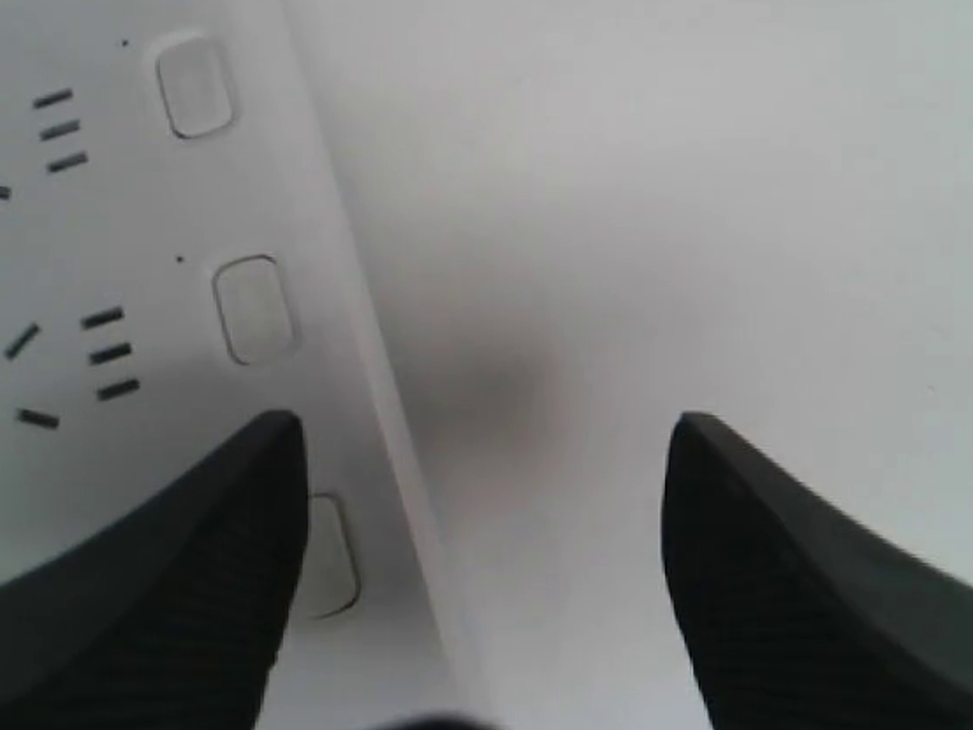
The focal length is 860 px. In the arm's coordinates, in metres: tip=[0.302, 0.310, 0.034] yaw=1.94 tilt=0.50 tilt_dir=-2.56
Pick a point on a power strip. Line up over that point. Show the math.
Power strip: at (136, 259)
Where the gripper would land: (502, 487)
Gap right in the picture ~ -0.063 m
Gap up in the picture ~ 0.039 m
Picture right, in the arm's axes = (cos(yaw), sin(yaw)) = (cos(1.94), sin(1.94)) = (-0.361, 0.933)
Picture up, in the arm's axes = (-sin(yaw), cos(yaw)) = (-0.933, -0.361)
Move = gap right * picture right + gap up * picture up = -0.063 * (-0.361, 0.933) + 0.039 * (-0.933, -0.361) = (-0.014, -0.073) m
Target = tip + move = (0.302, 0.310) + (-0.014, -0.073) = (0.288, 0.237) m
Distance to move = sqrt((-0.014)**2 + (-0.073)**2) = 0.074 m
Lined up to begin with (within 0.02 m)? 0.074 >= 0.02, so no
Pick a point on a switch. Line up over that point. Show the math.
Switch: at (190, 67)
Where the gripper would land: (502, 487)
Gap right in the picture ~ -0.057 m
Gap up in the picture ~ 0.076 m
Picture right, in the arm's axes = (cos(yaw), sin(yaw)) = (cos(1.94), sin(1.94)) = (-0.361, 0.933)
Picture up, in the arm's axes = (-sin(yaw), cos(yaw)) = (-0.933, -0.361)
Move = gap right * picture right + gap up * picture up = -0.057 * (-0.361, 0.933) + 0.076 * (-0.933, -0.361) = (-0.050, -0.081) m
Target = tip + move = (0.302, 0.310) + (-0.050, -0.081) = (0.252, 0.229) m
Distance to move = sqrt((-0.050)**2 + (-0.081)**2) = 0.095 m
Lined up to begin with (within 0.02 m)? 0.095 >= 0.02, so no
